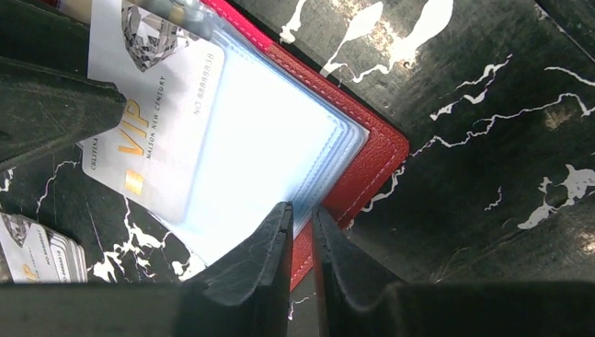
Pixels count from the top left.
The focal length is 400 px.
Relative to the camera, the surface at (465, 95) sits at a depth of 11.7 centimeters.
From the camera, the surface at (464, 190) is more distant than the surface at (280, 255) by 2.7 centimeters.
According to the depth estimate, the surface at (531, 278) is 12.7 centimeters from the camera.
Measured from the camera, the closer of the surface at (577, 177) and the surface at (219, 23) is the surface at (577, 177).
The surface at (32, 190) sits 24.3 centimeters from the camera.
